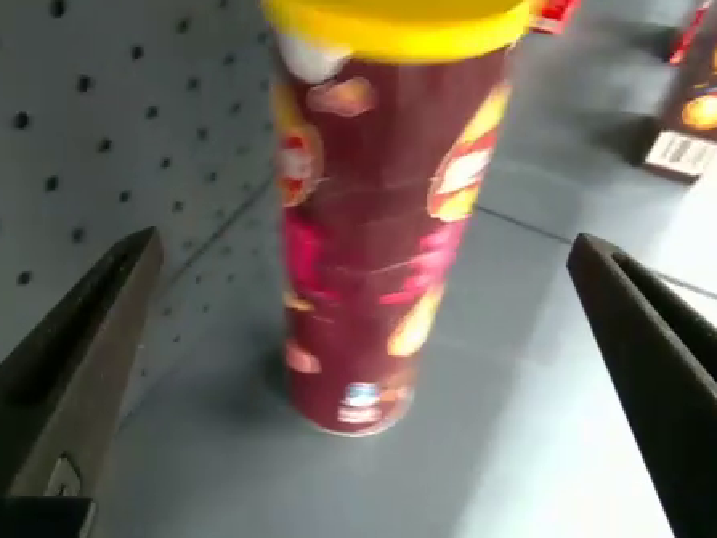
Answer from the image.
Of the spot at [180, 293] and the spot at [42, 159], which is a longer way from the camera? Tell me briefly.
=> The spot at [180, 293] lies farther out.
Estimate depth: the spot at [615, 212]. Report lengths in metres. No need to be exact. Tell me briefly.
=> It's roughly 0.42m from the lens.
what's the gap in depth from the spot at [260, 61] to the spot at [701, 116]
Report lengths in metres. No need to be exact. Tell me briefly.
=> Close to 0.14m.
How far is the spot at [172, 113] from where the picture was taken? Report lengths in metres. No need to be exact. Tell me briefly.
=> Around 0.22m.
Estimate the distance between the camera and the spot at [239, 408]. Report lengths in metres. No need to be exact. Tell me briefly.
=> About 0.27m from the camera.
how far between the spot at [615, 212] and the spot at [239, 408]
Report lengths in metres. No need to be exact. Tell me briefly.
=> It comes to 0.32m.
